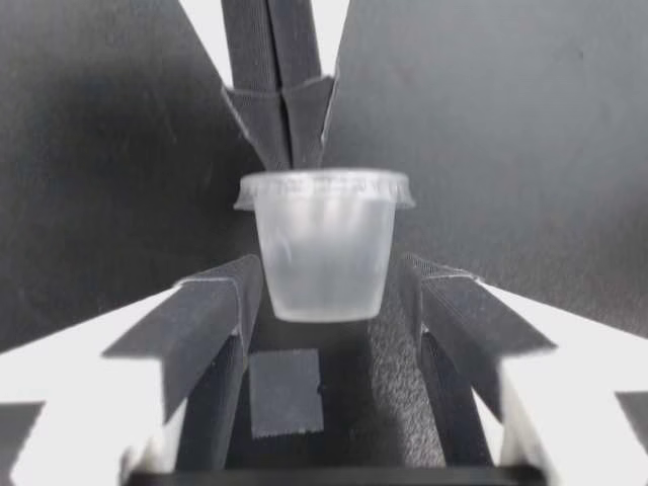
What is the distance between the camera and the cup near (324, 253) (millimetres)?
141 mm
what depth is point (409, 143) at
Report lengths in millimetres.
196 mm
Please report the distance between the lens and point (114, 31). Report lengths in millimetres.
187 mm
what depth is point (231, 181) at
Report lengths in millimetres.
180 mm
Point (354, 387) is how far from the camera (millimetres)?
168 mm
